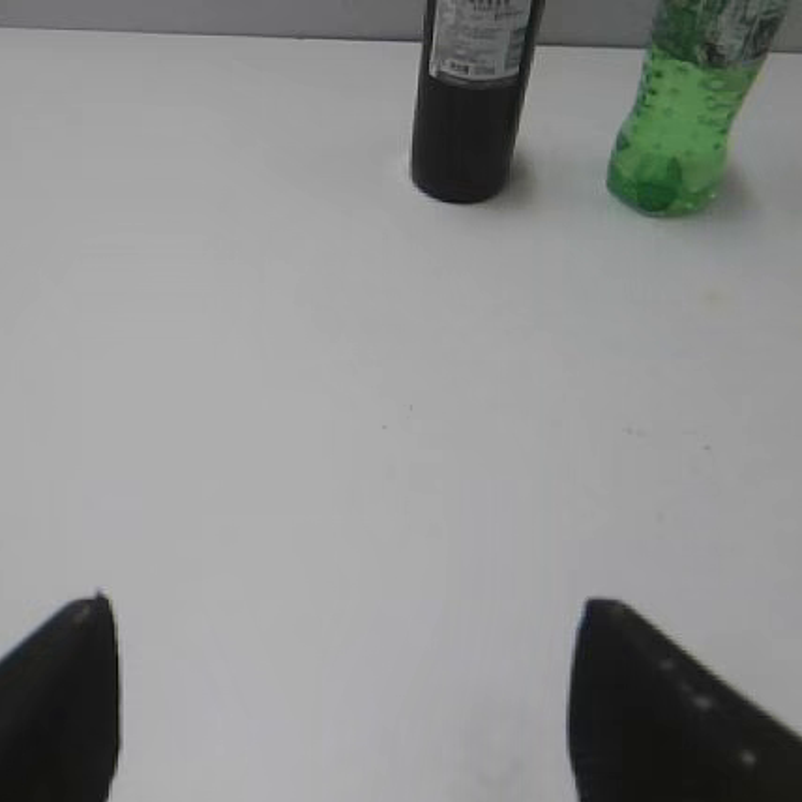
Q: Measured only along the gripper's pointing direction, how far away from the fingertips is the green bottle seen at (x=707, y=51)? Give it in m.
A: Around 0.39 metres.
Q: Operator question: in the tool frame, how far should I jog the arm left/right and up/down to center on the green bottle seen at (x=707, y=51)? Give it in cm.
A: Right by 18 centimetres, then up by 8 centimetres.
